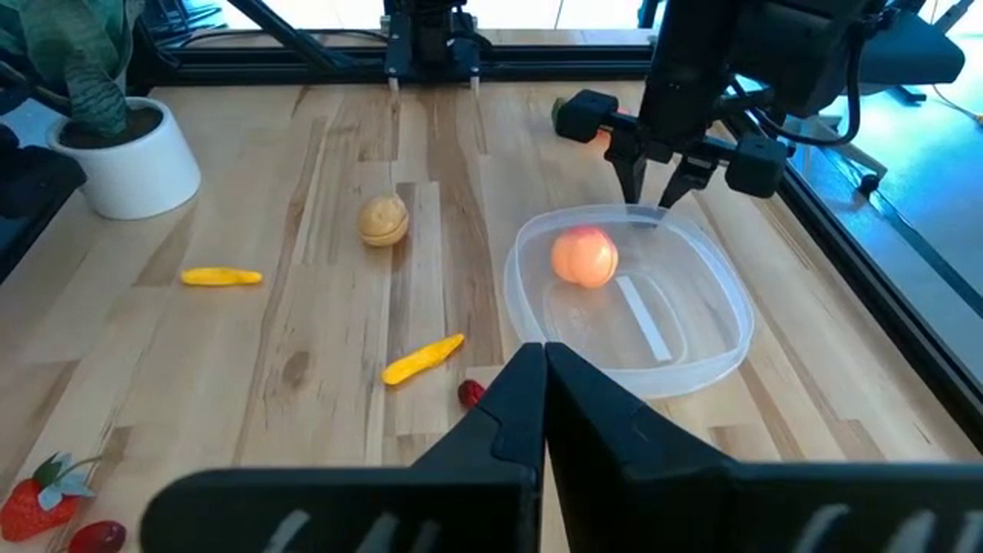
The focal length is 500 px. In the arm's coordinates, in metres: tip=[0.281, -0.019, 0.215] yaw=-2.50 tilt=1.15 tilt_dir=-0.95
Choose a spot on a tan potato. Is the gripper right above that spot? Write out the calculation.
Tan potato: pixel (386, 218)
Where the gripper would land: below the picture
Offset right in the picture: about -0.101 m
Offset up in the picture: about 0.279 m
Picture right, in the arm's axes = (cos(yaw), sin(yaw)) = (cos(-2.50), sin(-2.50)) = (-0.801, -0.598)
Picture up, in the arm's axes = (-sin(yaw), cos(yaw)) = (0.598, -0.801)
Move = offset right * picture right + offset up * picture up = -0.101 * (-0.801, -0.598) + 0.279 * (0.598, -0.801) = (0.248, -0.163) m
Goal = tip + move = (0.281, -0.019) + (0.248, -0.163) = (0.529, -0.182) m
Length of the move = sqrt(0.248^2 + (-0.163)^2) = 0.297 m
Lined up (within 0.02 m)? 0.297 >= 0.02, so no
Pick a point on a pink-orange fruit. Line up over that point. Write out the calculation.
Pink-orange fruit: pixel (584, 255)
Where the gripper would land: below the picture
Offset right in the picture: about 0.065 m
Offset up in the picture: about 0.240 m
Picture right, in the arm's axes = (cos(yaw), sin(yaw)) = (cos(-2.50), sin(-2.50)) = (-0.801, -0.598)
Picture up, in the arm's axes = (-sin(yaw), cos(yaw)) = (0.598, -0.801)
Move = offset right * picture right + offset up * picture up = 0.065 * (-0.801, -0.598) + 0.240 * (0.598, -0.801) = (0.091, -0.231) m
Goal = tip + move = (0.281, -0.019) + (0.091, -0.231) = (0.372, -0.250) m
Length of the move = sqrt(0.091^2 + (-0.231)^2) = 0.248 m
Lined up before the move (within 0.02 m)? 0.248 >= 0.02, so no
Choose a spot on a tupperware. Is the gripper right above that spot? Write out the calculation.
Tupperware: pixel (695, 341)
Where the gripper would land: below the picture
Offset right in the picture: about 0.150 m
Offset up in the picture: about 0.180 m
Picture right, in the arm's axes = (cos(yaw), sin(yaw)) = (cos(-2.50), sin(-2.50)) = (-0.801, -0.598)
Picture up, in the arm's axes = (-sin(yaw), cos(yaw)) = (0.598, -0.801)
Move = offset right * picture right + offset up * picture up = 0.150 * (-0.801, -0.598) + 0.180 * (0.598, -0.801) = (-0.013, -0.234) m
Goal = tip + move = (0.281, -0.019) + (-0.013, -0.234) = (0.268, -0.253) m
Length of the move = sqrt((-0.013)^2 + (-0.234)^2) = 0.234 m
Lined up (within 0.02 m)? 0.234 >= 0.02, so no
